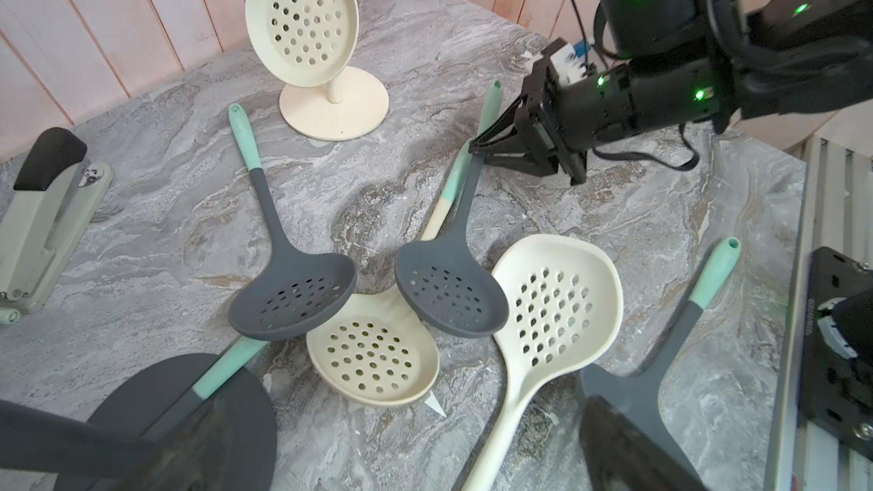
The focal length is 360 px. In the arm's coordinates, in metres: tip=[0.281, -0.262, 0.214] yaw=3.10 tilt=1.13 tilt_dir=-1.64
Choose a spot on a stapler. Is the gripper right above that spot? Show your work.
Stapler: pixel (16, 268)
Where the gripper would land: (388, 475)
Error right in the image ≈ -0.294 m
Error up in the image ≈ 0.122 m
Image right, in the arm's axes = (cos(yaw), sin(yaw)) = (cos(3.10), sin(3.10)) = (-0.999, 0.042)
Image up, in the arm's axes = (-sin(yaw), cos(yaw)) = (-0.042, -0.999)
Move = error right × image right + error up × image up = -0.294 × (-0.999, 0.042) + 0.122 × (-0.042, -0.999) = (0.289, -0.134) m
Goal = tip + move = (0.281, -0.262) + (0.289, -0.134) = (0.570, -0.396) m
Distance to move = √(0.289² + (-0.134)²) = 0.319 m
Lined up (within 0.02 m)? 0.319 ≥ 0.02, so no
